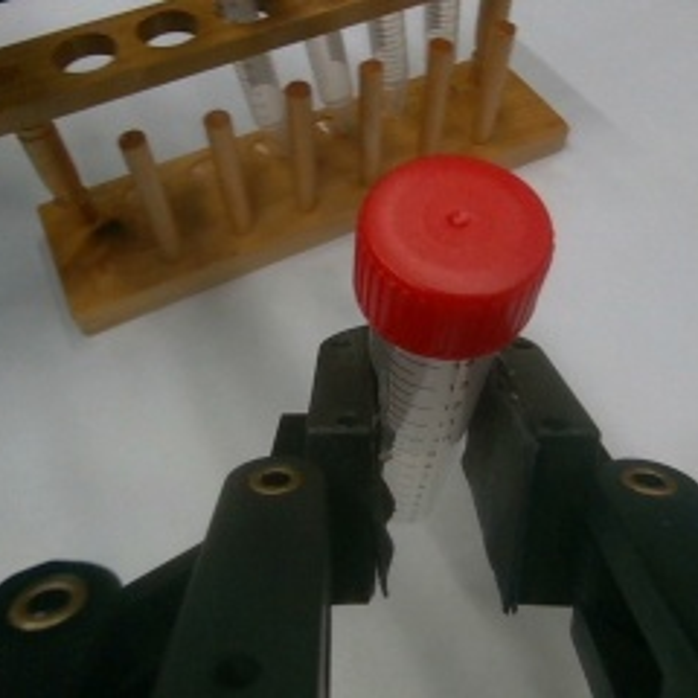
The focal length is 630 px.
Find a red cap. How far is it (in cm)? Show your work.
Pixel: (455, 225)
Endpoints: (453, 158), (453, 359)
Apparent span = 359 − 158 = 201 px
True span ≈ 2.0 cm
Depth = focal length × true span / apparent span = 630 × 2.0 / 201 = 6.3 cm
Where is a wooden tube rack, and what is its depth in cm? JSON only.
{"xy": [155, 234], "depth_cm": 24.6}
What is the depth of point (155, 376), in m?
0.246
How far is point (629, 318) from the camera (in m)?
0.260
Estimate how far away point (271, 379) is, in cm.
24.5
